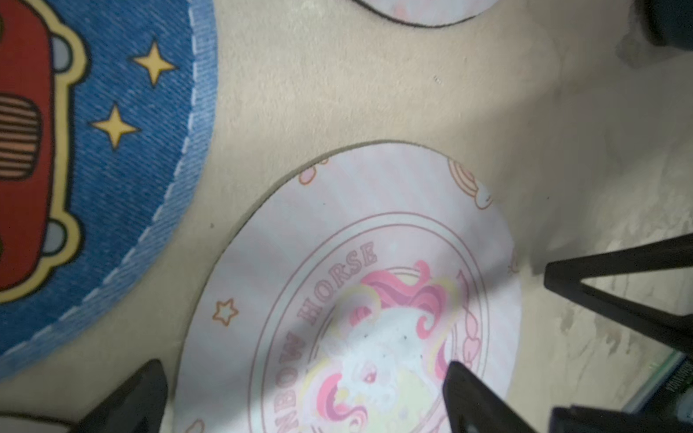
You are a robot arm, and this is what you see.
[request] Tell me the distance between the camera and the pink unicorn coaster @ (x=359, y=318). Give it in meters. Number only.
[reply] 0.125
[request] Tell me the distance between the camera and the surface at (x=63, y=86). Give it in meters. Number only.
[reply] 0.069
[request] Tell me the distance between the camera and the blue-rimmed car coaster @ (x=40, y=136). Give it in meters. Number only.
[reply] 0.067
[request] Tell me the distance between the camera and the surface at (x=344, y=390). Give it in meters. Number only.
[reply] 0.125
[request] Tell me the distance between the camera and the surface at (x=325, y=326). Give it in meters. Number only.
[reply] 0.118
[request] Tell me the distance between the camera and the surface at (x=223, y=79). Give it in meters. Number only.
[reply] 0.090
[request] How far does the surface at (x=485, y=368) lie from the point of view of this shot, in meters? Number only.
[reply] 0.170
